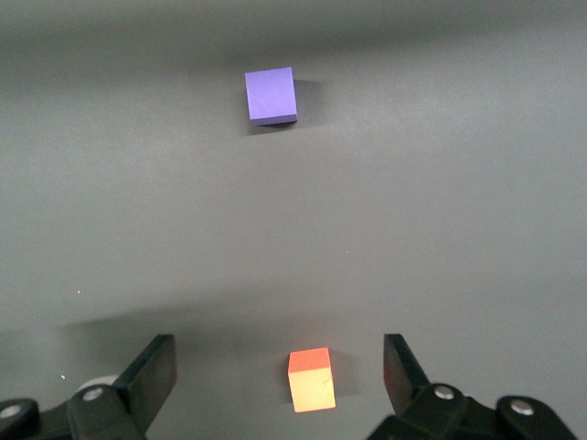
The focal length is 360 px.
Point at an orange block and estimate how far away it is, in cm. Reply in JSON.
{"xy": [311, 378], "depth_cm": 51.4}
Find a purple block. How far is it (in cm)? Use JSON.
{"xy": [272, 94], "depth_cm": 46.3}
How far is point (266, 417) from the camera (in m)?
0.585
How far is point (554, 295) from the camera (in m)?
0.541
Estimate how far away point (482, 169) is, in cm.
52.0
